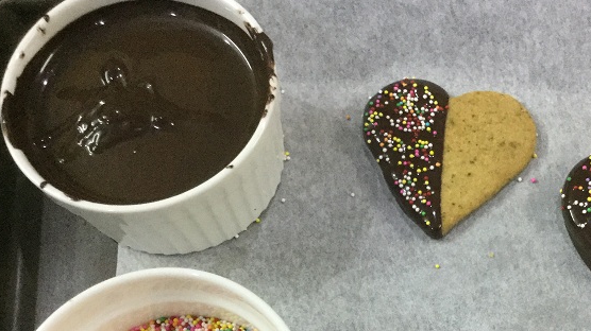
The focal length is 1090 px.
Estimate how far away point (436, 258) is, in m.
0.345
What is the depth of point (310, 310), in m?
0.338
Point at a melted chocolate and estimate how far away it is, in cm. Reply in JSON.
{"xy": [140, 100], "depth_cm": 30.7}
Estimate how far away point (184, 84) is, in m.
0.312
